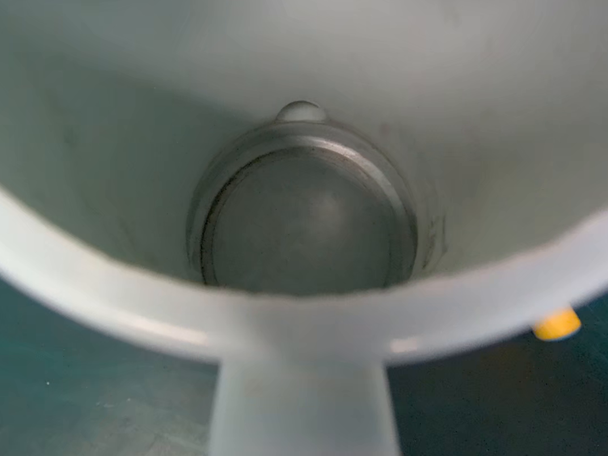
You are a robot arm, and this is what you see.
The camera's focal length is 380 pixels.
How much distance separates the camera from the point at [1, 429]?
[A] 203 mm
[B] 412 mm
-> [A]
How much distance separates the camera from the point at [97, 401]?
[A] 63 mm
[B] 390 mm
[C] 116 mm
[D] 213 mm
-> [D]
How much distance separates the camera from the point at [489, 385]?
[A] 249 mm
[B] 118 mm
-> [A]
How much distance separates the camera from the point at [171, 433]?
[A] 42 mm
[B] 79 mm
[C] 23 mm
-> [B]
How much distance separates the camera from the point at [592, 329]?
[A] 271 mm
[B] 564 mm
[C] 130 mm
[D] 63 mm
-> [A]
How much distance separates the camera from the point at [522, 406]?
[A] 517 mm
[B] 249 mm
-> [B]
